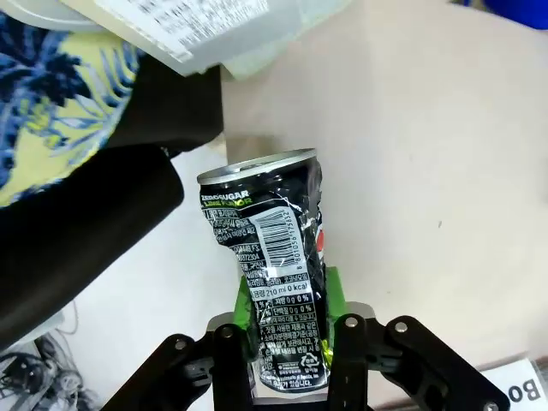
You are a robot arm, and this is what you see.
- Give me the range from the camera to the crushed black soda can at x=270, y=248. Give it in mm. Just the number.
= 114
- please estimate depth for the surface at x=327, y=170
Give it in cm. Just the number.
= 17.5
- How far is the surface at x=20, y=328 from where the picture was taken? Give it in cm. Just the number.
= 15.2
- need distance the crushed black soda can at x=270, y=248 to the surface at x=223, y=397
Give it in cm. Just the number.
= 5.6
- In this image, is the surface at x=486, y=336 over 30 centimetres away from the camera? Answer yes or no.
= No
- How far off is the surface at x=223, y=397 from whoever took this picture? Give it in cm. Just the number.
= 7.6
